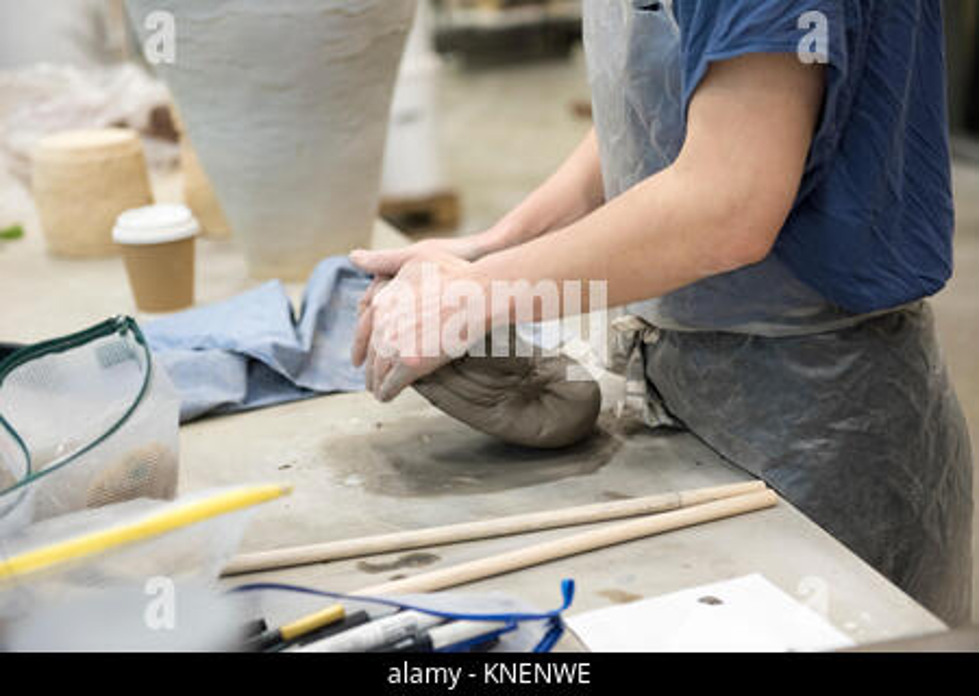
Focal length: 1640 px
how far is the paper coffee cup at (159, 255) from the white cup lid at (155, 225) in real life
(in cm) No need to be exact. 3 centimeters
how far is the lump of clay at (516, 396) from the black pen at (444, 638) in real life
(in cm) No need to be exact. 33 centimeters
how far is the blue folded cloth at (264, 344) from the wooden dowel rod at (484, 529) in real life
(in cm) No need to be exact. 39 centimeters
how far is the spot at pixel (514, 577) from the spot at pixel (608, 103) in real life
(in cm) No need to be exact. 41 centimeters
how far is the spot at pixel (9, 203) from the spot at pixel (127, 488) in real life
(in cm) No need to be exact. 122 centimeters
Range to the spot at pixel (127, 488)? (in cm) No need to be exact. 118 centimeters
